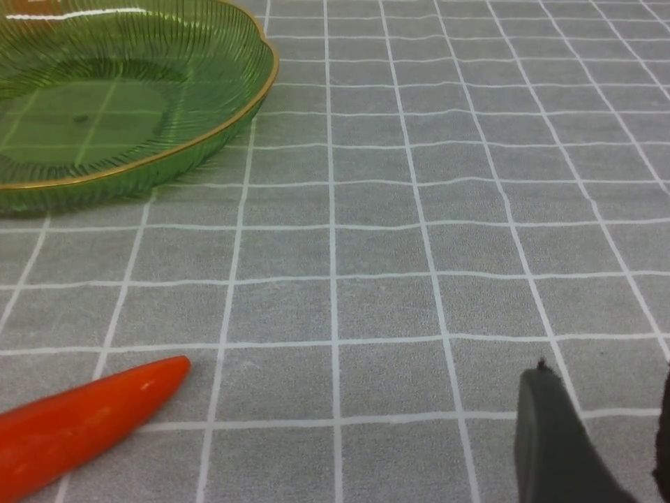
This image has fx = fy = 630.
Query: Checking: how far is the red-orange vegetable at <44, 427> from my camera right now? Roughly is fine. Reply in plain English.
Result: Relative to the camera, the red-orange vegetable at <44, 427> sits at a depth of 8in.
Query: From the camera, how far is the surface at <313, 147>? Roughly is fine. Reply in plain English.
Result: The surface at <313, 147> appears at a camera distance of 15in.
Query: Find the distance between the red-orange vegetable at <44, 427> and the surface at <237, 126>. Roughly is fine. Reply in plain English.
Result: Between the red-orange vegetable at <44, 427> and the surface at <237, 126>, the distance is 8in.
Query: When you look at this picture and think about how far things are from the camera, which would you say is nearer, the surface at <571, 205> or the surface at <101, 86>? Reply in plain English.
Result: Between the surface at <571, 205> and the surface at <101, 86>, the one more in the foreground is the surface at <571, 205>.
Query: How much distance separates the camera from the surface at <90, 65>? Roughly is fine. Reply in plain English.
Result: The camera sees the surface at <90, 65> at a depth of 18in.
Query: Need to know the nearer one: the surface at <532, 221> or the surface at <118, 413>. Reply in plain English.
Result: Of the surface at <532, 221> and the surface at <118, 413>, the shallower in depth is the surface at <118, 413>.
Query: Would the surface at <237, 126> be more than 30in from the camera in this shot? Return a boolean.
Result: false
